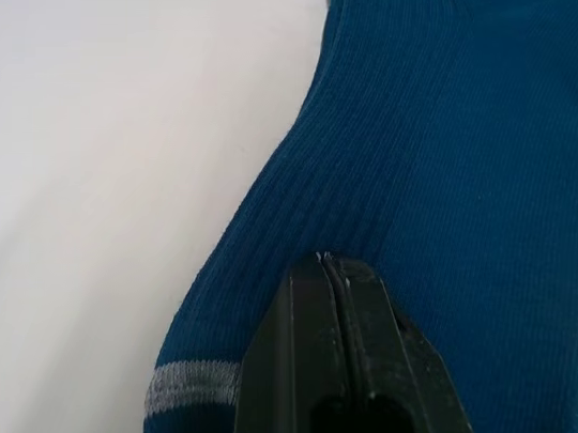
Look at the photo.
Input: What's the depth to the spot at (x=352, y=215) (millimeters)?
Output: 99 millimeters.
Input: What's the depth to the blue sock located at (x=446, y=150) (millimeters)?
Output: 111 millimeters.
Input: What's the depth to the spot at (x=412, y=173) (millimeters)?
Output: 106 millimeters.
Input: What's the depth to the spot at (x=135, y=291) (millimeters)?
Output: 101 millimeters.
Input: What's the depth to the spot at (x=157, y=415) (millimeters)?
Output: 75 millimeters.
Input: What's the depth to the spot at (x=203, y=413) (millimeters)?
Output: 74 millimeters.
